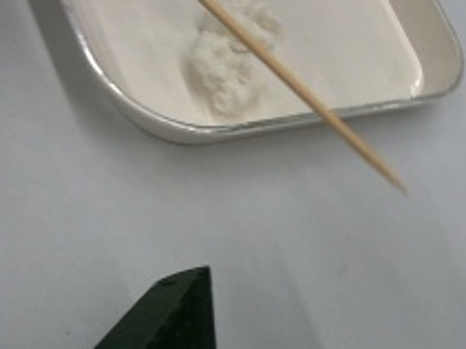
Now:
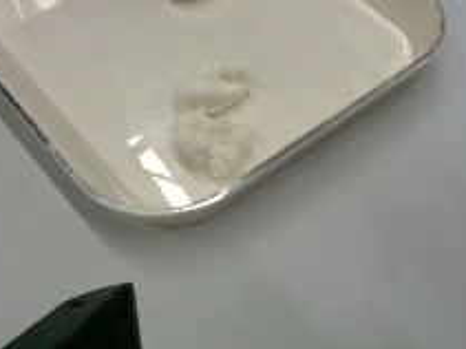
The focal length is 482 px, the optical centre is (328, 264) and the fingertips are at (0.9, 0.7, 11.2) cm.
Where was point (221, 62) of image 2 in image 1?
[262, 5]
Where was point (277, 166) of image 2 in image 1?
[279, 128]
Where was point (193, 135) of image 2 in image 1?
[213, 61]
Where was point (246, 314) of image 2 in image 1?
[199, 252]
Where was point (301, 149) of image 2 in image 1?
[308, 123]
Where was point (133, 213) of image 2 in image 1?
[131, 105]
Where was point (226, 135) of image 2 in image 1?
[244, 76]
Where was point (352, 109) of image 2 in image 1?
[361, 109]
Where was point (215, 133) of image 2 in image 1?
[234, 69]
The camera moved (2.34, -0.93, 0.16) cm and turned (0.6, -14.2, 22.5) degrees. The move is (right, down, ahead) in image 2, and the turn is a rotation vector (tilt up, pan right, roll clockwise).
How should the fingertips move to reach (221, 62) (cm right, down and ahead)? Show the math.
Same point in image 1: (262, 5)
Lens distortion: small
Corrected for the turn = (262, 5) rotated by (-0.6, 14.2, -22.5) degrees = (289, 39)
Disparity in x = 289 - 221 = 68 px
Pixels from centre = 289 - 328 = -39 px
Depth = (focal length * move right - pixels from centre * move ahead) / disparity = (482 * 2.34 - (-39) * 0.16) / 68 = (1127.88 - (-6.24)) / 68 = 1134.12 / 68 = 16.7 cm
Right of the camera = (x - centre x) * depth / focal length = (221 - 328) * 16.7 / 482 = -3.7 cm
Down from the camera = (y - centre y) * depth / focal length = (62 - 264) * 16.7 / 482 = -7.0 cm
Offset = (right, down, depth) - fingertips = (-3.7, -7.0, 16.7) - (0.9, 0.7, 11.2) = (-4.6, -7.7, 5.5) cm
Would closing now pinch that exact spot? no
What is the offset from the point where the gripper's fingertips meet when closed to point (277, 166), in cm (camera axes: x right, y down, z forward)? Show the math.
Same point in image 1: (279, 128)
Lens distortion: small
Corrected for the turn = (279, 128) rotated by (-0.6, 14.2, -22.5) degrees = (349, 140)
Disparity in x = 349 - 277 = 72 px
Pixels from centre = 349 - 328 = 21 px
Depth = (focal length * move right - pixels from centre * move ahead) / disparity = (482 * 2.34 - 21 * 0.16) / 72 = (1127.88 - 3.36) / 72 = 1124.52 / 72 = 15.6 cm
Right of the camera = (x - centre x) * depth / focal length = (277 - 328) * 15.6 / 482 = -1.7 cm
Down from the camera = (y - centre y) * depth / focal length = (166 - 264) * 15.6 / 482 = -3.2 cm
Offset = (right, down, depth) - fingertips = (-1.7, -3.2, 15.6) - (0.9, 0.7, 11.2) = (-2.6, -3.9, 4.4) cm
Would closing now pinch that exact spot? no
